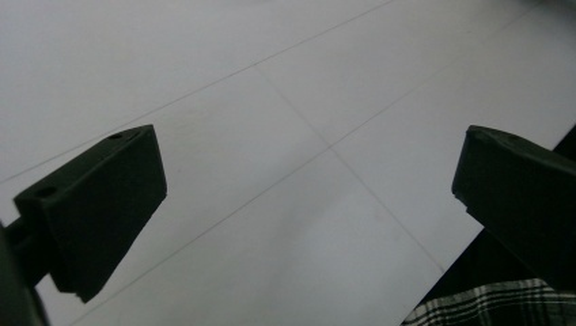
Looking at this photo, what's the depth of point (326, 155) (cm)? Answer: Approx. 20.7 cm.
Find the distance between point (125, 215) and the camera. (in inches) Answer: Approx. 2.8 in.
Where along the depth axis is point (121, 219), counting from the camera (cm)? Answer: Approx. 7.0 cm.
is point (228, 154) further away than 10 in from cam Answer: No.
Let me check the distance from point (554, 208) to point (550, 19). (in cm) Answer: Approx. 39.6 cm.
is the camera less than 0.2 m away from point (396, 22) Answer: No.
